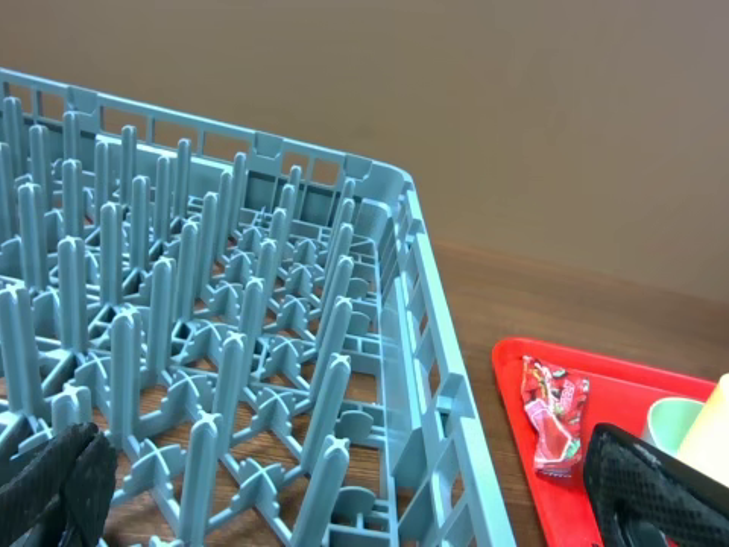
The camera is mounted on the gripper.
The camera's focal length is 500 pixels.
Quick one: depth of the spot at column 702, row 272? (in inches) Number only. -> 26.4
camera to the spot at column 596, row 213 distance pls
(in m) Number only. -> 0.628
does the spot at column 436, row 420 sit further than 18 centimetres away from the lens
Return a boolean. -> true
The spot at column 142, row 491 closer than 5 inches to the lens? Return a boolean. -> false
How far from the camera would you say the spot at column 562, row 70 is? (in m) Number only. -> 0.541
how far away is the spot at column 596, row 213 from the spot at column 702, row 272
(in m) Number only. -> 0.185
